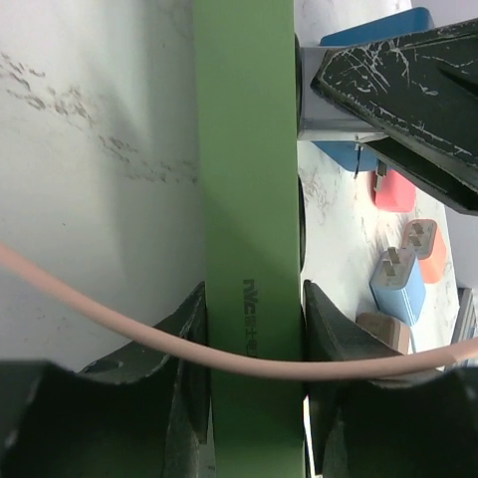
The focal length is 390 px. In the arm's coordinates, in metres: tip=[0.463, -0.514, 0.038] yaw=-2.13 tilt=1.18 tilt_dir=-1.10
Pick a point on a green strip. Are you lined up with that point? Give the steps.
Green strip: pixel (244, 39)
Spot straight below the gripper: (221, 286)
Error right in the picture ≈ -0.040 m (measured parallel to the ground, though from here the point appears right of the landing spot)
Error up in the picture ≈ 0.071 m
Picture right, in the arm's axes = (cos(yaw), sin(yaw)) = (cos(-2.13), sin(-2.13)) = (-0.531, -0.848)
Picture up, in the arm's axes = (-sin(yaw), cos(yaw)) = (0.848, -0.531)
Move = error right * picture right + error up * picture up = -0.040 * (-0.531, -0.848) + 0.071 * (0.848, -0.531) = (0.081, -0.004) m
New position = tip + move = (0.463, -0.514) + (0.081, -0.004) = (0.544, -0.518) m
Length of the move = sqrt(0.081^2 + (-0.004)^2) = 0.081 m
Lined up (within 0.02 m)? 0.081 >= 0.02, so no
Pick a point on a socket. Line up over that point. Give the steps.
Socket: pixel (396, 284)
Spot straight below the gripper: (221, 286)
Error right in the picture ≈ 0.158 m
Error up in the picture ≈ -0.007 m
Picture right, in the arm's axes = (cos(yaw), sin(yaw)) = (cos(-2.13), sin(-2.13)) = (-0.531, -0.848)
Picture up, in the arm's axes = (-sin(yaw), cos(yaw)) = (0.848, -0.531)
Move = error right * picture right + error up * picture up = 0.158 * (-0.531, -0.848) + (-0.007) * (0.848, -0.531) = (-0.090, -0.130) m
New position = tip + move = (0.463, -0.514) + (-0.090, -0.130) = (0.373, -0.644) m
Length of the move = sqrt((-0.090)^2 + (-0.130)^2) = 0.158 m
Lined up to begin with (within 0.02 m)? 0.158 >= 0.02, so no
